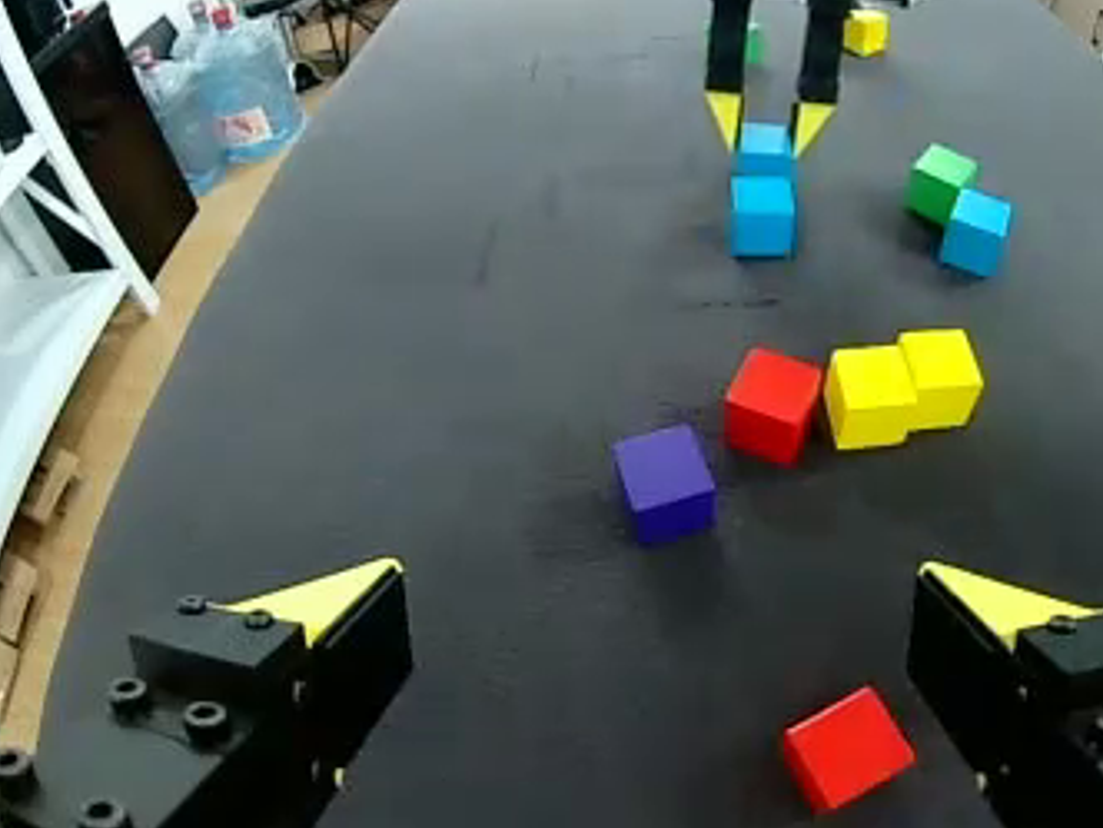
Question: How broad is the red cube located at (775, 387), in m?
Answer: Around 0.033 meters across.

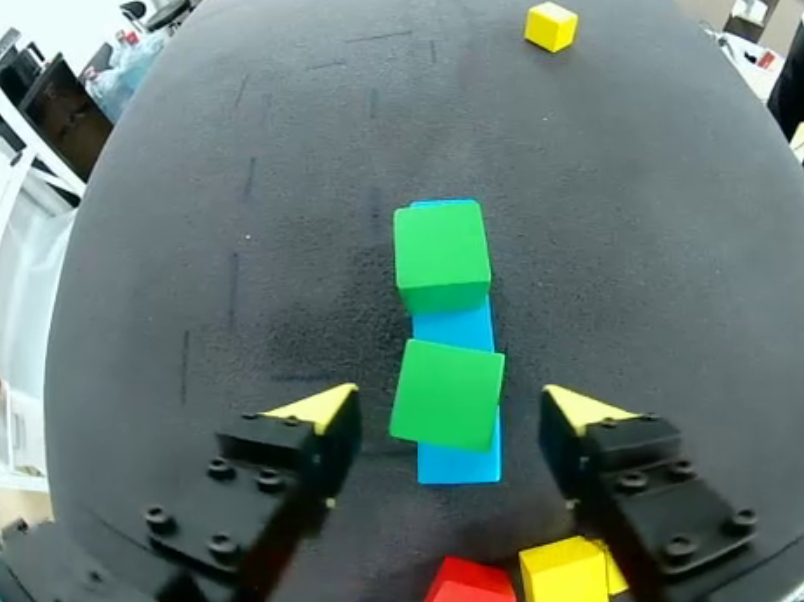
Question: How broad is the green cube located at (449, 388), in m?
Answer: Around 0.029 meters across.

